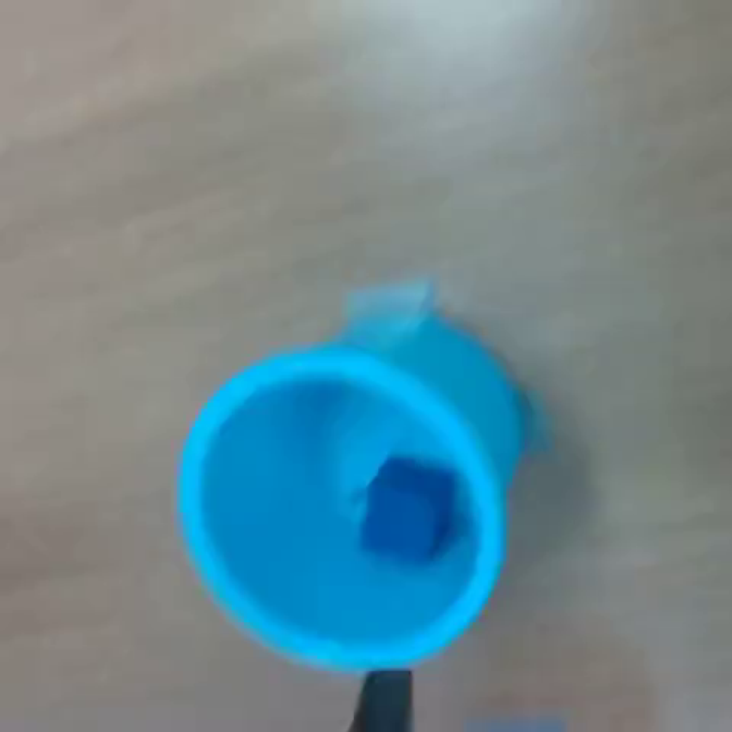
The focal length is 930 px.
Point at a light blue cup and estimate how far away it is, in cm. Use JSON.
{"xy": [285, 449], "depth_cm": 32.6}
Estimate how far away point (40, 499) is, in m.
0.390
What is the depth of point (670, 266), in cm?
30.2
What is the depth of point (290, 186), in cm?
32.1
